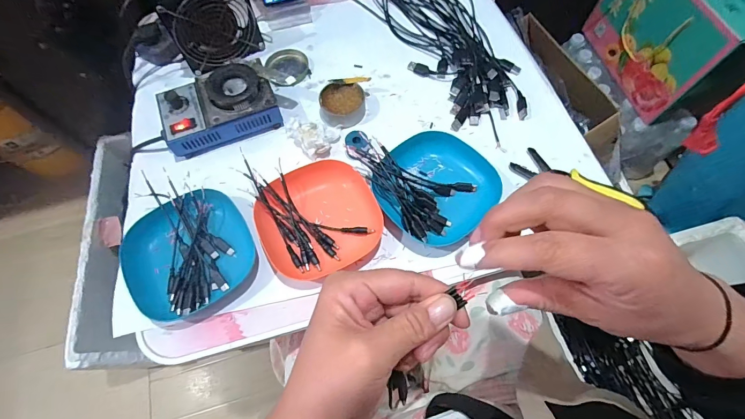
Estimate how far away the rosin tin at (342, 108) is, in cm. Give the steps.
Edge pixels: (319, 105), (365, 105)
True span ~ 6.6 cm
Span in the image = 365 - 319 = 46 px
Focal length ~ 360 px
Depth = focal length * true span / span in the image = 360 * 6.6 / 46 = 51.7 cm
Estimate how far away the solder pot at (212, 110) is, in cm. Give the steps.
Edge pixels: (161, 133), (275, 95)
True span ~ 16.4 cm
Span in the image = sqrt((275 - 161)**2 + (133 - 95)**2) = 120 px
Depth = focal length * true span / span in the image = 360 * 16.4 / 120 = 49.2 cm
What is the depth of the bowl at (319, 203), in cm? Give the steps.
Edge pixels: (260, 243), (375, 197)
True span ~ 15.0 cm
Span in the image = sqrt((375 - 260)**2 + (243 - 197)**2) = 124 px
Depth = focal length * true span / span in the image = 360 * 15.0 / 124 = 43.5 cm
